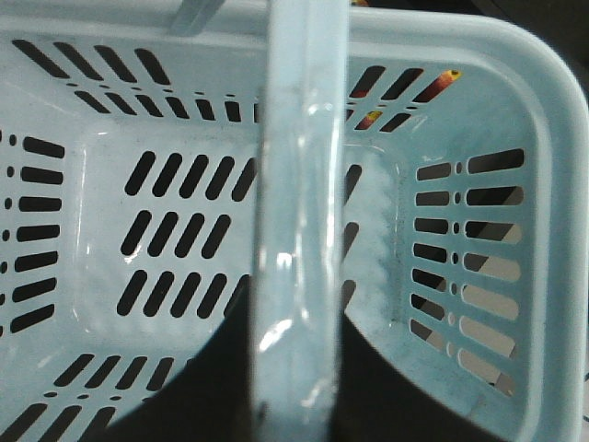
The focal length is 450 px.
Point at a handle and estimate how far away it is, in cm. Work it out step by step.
Location: (295, 299)
Endpoints: (256, 219), (339, 221)
Size in pixels = sqrt((339 - 256)^2 + (221 - 219)^2) = 83 px
True size: about 1.4 cm
Distance from the camera = focal length * true size / size in pixels = 450 * 1.4 / 83 = 7.6 cm
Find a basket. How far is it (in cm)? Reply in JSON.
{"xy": [132, 119], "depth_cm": 31.5}
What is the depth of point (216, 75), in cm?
21.6
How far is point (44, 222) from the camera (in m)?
0.29
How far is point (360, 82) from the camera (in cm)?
20.0
